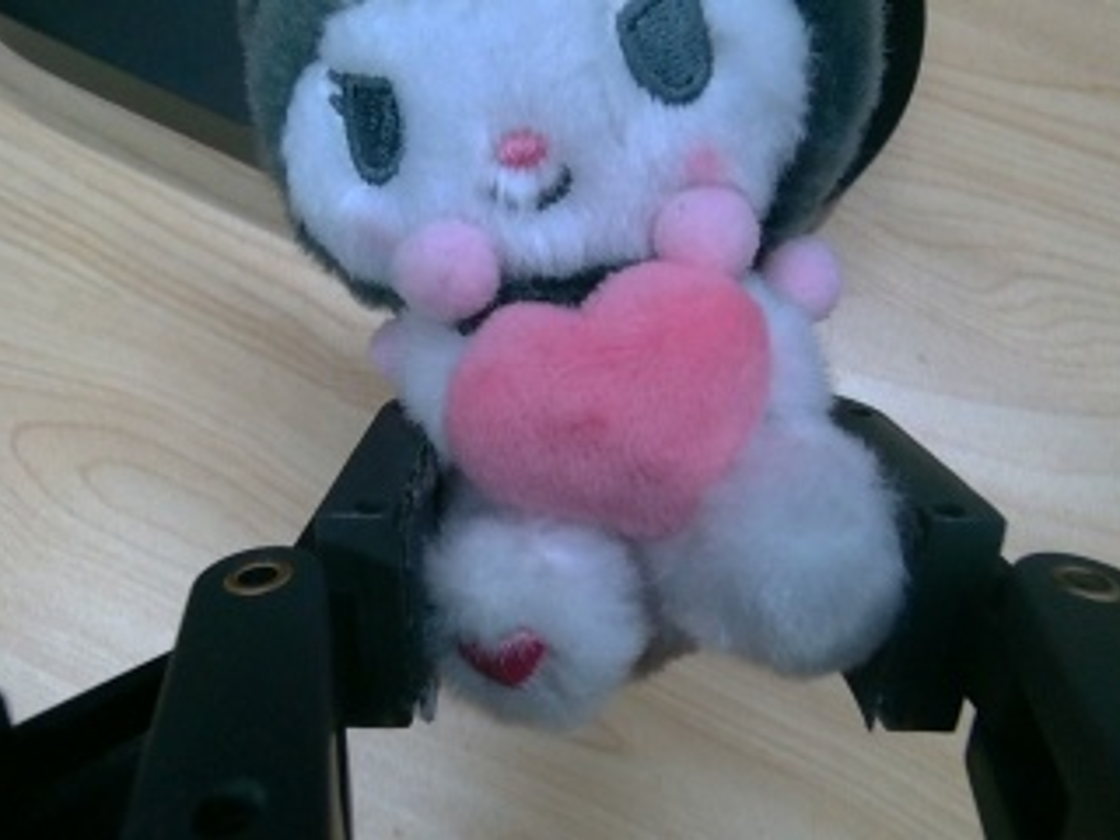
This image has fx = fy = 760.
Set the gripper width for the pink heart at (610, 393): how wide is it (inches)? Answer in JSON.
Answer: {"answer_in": 1.1}
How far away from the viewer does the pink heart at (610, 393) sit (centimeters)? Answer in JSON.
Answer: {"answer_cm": 6.9}
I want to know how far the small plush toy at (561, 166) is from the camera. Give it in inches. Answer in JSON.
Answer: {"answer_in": 2.9}
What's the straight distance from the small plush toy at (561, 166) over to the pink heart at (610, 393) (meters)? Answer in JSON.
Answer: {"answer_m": 0.024}
